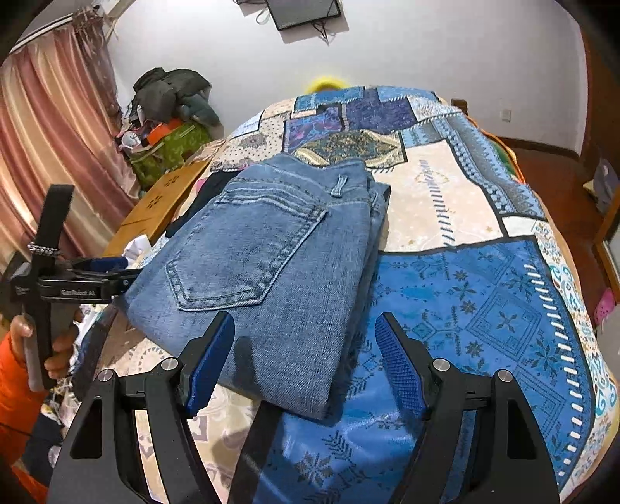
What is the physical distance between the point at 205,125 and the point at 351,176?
5.956 feet

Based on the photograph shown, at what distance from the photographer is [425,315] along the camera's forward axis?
0.167 meters

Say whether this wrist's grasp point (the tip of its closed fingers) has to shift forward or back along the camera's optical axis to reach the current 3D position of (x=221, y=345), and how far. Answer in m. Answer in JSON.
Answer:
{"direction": "back", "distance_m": 0.035}

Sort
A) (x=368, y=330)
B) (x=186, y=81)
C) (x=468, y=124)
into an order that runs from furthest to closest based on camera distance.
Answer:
1. (x=186, y=81)
2. (x=468, y=124)
3. (x=368, y=330)

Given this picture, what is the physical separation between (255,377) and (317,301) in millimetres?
59

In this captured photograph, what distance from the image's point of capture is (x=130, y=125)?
1397 mm

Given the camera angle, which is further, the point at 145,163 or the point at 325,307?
the point at 145,163

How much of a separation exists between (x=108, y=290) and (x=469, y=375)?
9.11 inches

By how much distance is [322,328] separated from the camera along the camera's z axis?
0.435 ft

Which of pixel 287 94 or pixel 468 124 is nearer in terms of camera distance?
pixel 468 124

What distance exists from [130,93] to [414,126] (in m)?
2.246

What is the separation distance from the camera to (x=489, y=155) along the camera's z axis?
29.8cm

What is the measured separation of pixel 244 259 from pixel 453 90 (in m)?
1.713

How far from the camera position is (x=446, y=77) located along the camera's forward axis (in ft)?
3.238

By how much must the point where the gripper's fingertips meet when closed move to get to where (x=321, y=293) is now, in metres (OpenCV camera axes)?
(0.010, -0.014, 0.021)

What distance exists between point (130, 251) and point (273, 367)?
2.196 ft

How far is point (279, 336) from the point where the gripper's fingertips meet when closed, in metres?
0.018

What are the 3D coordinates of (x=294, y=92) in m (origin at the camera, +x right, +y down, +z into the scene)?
(-0.062, -1.120, 1.350)

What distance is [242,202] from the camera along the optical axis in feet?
0.739

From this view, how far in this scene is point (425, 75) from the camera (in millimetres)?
1032

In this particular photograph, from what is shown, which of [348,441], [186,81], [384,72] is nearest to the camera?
[348,441]

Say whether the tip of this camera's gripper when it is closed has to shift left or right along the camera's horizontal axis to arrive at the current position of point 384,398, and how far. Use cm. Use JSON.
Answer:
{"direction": "right", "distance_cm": 4.7}

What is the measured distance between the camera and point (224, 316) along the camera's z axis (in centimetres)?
10.5

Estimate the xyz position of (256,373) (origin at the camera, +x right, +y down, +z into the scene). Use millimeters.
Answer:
(-26, 64, 120)

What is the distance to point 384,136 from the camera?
18.99 inches

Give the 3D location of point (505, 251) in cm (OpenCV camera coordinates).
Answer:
(19.8, -0.5, 17.3)

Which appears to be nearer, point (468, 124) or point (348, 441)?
point (348, 441)
